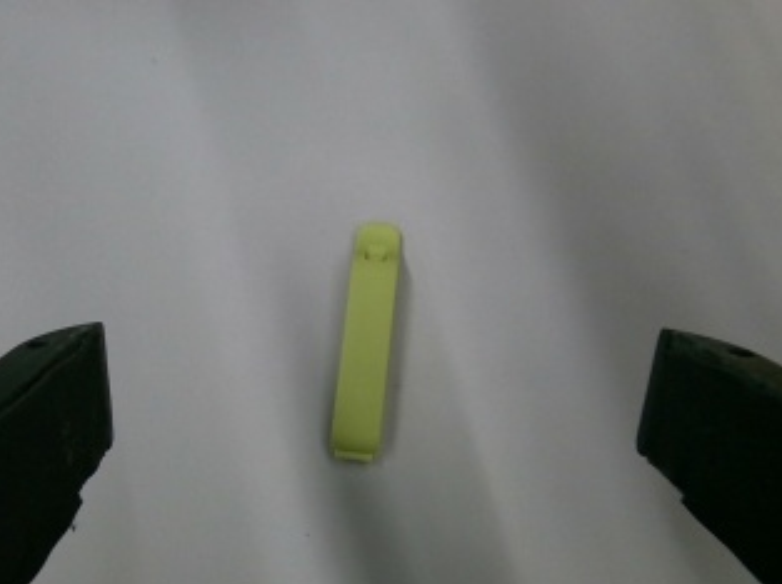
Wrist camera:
- How far into the scene is the lime-green plastic clip, counting from the camera? Answer in cm. A rough figure will do.
- 16 centimeters
- Is the lime-green plastic clip small enough across to fit a 3 centimeters opening? (Y/N)
- Y
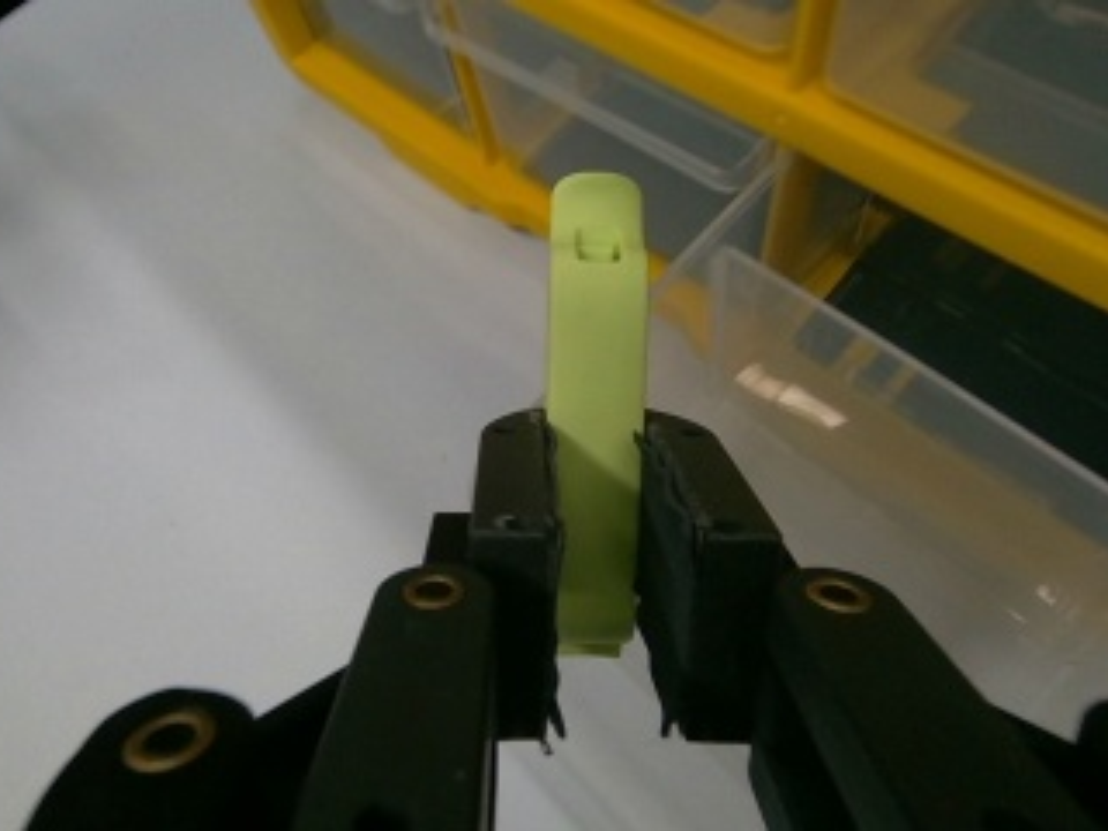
- How far into the scene is the lime-green plastic clip, counting from the camera? Answer in cm. A rough figure will do.
- 9 centimeters
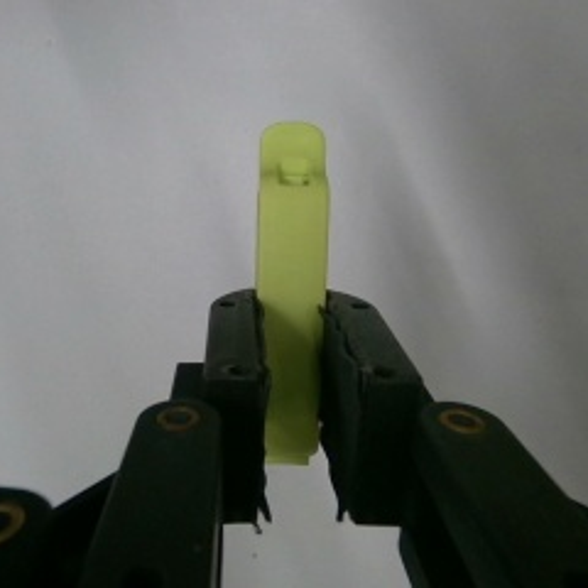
- How far into the scene is the translucent lime-green plastic strip, counting from the camera? Answer in cm. A rough figure will do.
- 8 centimeters
